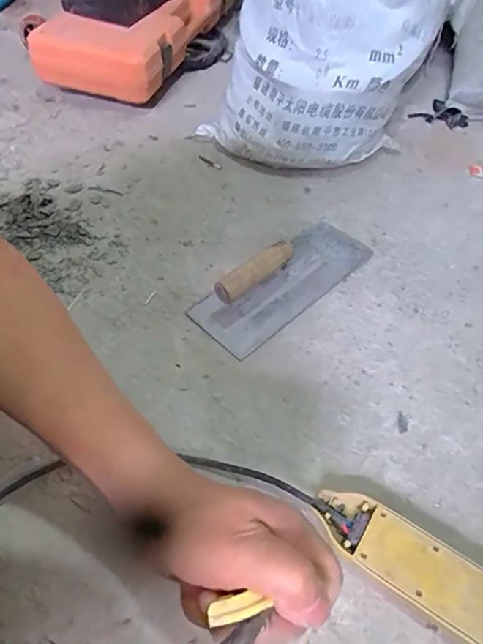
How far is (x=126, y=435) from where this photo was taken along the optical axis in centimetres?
25.7

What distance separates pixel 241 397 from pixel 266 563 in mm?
318

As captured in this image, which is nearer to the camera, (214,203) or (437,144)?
(214,203)

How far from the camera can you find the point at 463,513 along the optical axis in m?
0.450

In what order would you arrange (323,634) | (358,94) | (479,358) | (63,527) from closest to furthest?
(323,634) → (63,527) → (479,358) → (358,94)

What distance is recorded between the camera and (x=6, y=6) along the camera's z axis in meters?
1.234

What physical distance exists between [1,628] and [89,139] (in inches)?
30.03

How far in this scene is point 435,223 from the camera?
0.722m

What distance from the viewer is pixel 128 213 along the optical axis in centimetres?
72.2

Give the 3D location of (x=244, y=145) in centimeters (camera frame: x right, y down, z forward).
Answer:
(0.6, -31.2, 79.9)

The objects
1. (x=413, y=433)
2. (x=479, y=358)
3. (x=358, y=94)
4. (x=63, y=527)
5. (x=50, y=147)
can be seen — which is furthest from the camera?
(x=50, y=147)

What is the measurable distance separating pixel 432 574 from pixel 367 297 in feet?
1.147

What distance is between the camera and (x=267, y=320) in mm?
602

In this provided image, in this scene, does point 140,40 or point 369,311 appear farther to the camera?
point 140,40

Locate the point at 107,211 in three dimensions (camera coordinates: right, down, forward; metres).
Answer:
(-0.213, -0.177, 0.723)

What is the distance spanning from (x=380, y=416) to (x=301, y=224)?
338mm

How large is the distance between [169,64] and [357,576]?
91.8 centimetres

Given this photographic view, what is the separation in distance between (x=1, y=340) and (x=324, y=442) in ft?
1.153

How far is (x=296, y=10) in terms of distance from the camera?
68.0cm

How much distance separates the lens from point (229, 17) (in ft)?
3.920

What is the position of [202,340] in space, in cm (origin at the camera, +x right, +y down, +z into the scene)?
(-5.0, 2.4, 57.8)

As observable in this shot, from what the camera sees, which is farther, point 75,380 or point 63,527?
point 63,527

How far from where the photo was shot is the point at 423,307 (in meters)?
0.617
